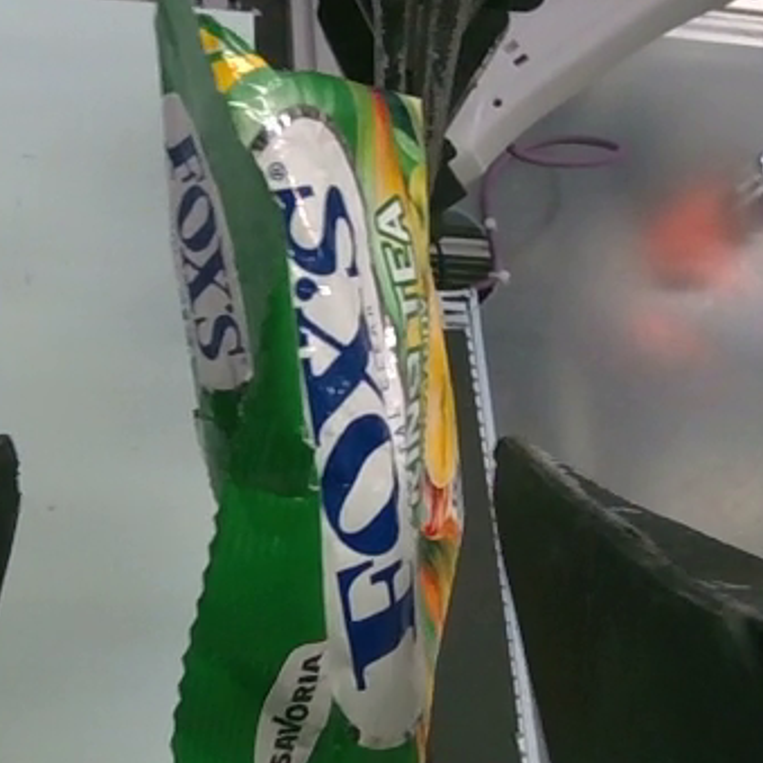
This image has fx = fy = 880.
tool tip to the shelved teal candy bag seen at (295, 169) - 0.050 m.
